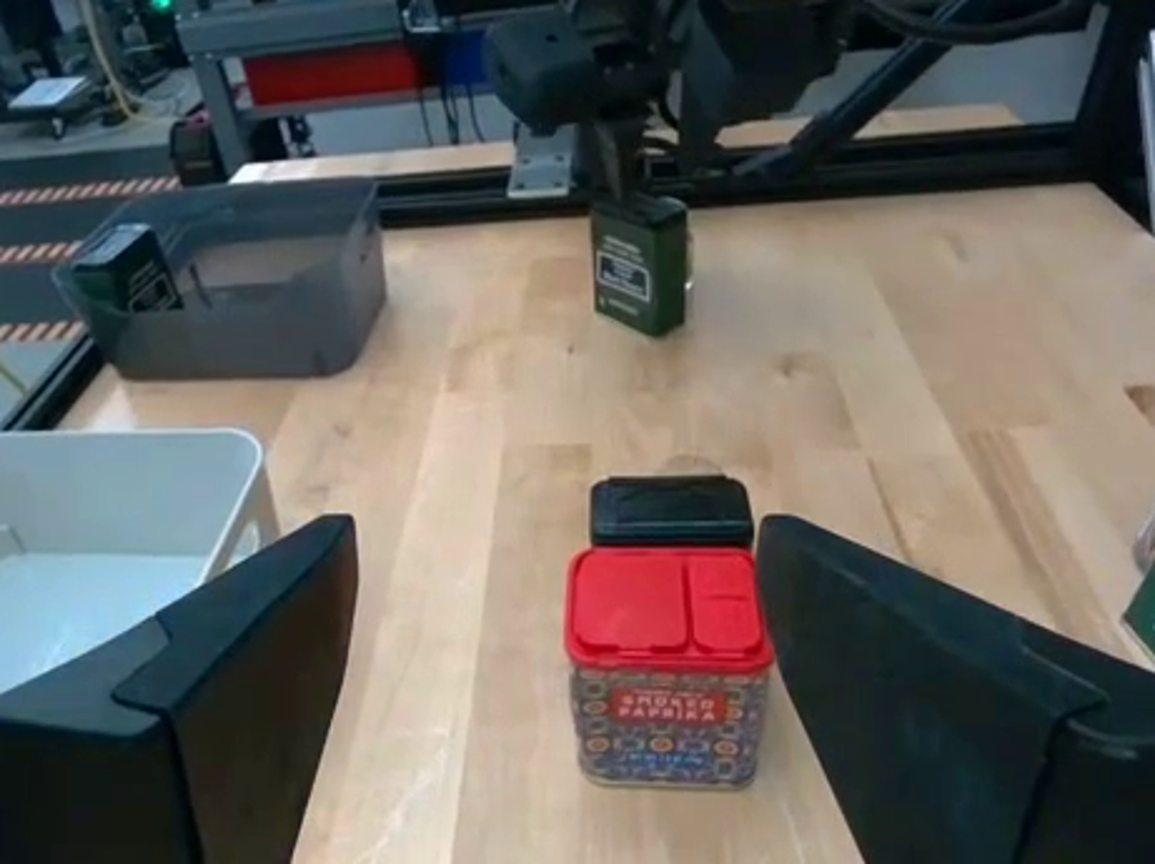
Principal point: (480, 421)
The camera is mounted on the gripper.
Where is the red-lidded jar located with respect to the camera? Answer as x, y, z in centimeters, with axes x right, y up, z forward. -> (5.7, -7.5, 24.7)
